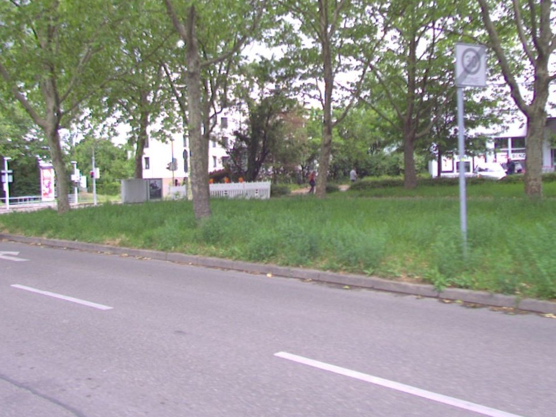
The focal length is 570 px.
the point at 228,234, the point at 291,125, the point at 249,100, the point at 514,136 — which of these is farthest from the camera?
the point at 514,136

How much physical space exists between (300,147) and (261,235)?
35.2 metres

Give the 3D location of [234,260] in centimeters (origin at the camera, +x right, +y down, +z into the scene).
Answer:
(-74, 86, 1011)

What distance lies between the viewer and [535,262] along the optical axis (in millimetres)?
7068

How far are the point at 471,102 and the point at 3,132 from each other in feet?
180

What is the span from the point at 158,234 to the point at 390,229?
196 inches

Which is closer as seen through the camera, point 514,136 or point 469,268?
point 469,268

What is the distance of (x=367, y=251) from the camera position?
8.25 metres

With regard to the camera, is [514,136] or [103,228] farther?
[514,136]

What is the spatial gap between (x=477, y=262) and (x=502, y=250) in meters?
0.48

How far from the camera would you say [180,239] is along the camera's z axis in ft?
39.1

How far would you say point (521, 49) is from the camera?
32.5m

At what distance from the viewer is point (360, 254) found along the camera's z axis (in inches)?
338

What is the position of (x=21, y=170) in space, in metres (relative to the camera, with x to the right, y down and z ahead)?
(-33.79, -4.96, 77.15)

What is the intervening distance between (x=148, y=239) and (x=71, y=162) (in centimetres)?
6658

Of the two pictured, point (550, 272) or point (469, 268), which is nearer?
point (550, 272)

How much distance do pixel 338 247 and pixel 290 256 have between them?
95 cm

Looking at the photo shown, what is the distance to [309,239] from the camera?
363 inches

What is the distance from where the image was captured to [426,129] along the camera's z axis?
29987mm

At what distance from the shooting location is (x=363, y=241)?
26.8ft

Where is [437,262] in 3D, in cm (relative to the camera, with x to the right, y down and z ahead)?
(222, 73, 797)

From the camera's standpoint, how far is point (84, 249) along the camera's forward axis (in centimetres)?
1386

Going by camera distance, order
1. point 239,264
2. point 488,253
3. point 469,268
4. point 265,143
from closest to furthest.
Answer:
point 469,268, point 488,253, point 239,264, point 265,143
